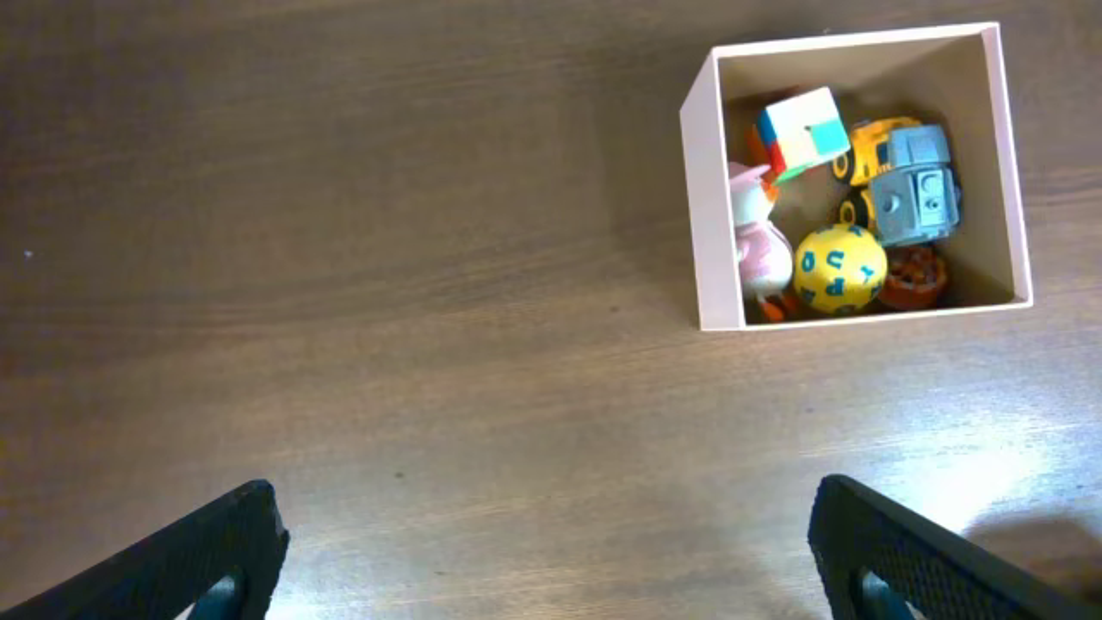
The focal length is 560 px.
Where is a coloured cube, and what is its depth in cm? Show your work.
Location: (798, 135)
Edge pixels: (782, 100), (808, 167)
Size in the image = √((808 − 782)² + (167 − 100)²) = 72 px
Actual size ≈ 5.4 cm
Depth = focal length × actual size ÷ size in the image = 560 × 5.4 ÷ 72 = 42.0 cm
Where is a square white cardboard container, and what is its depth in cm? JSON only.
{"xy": [923, 71], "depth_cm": 41.0}
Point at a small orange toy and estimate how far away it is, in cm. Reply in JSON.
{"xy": [916, 281], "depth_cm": 41.4}
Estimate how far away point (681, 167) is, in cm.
46.4
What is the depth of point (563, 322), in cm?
46.0
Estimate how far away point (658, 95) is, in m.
0.468
